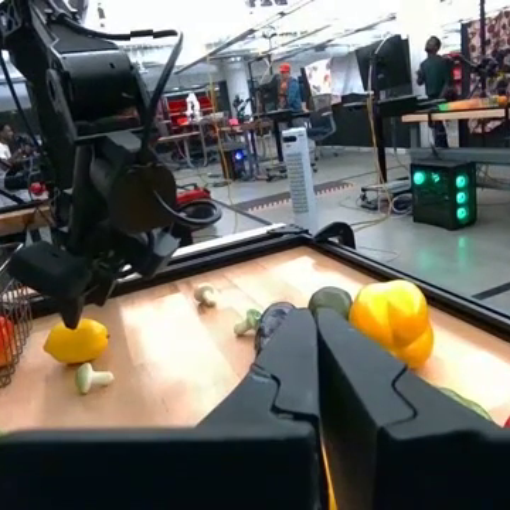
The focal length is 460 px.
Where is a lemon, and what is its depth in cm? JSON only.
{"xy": [75, 346], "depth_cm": 52.4}
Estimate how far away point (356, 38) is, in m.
5.274
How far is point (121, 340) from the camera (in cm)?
58.7
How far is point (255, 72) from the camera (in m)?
5.486
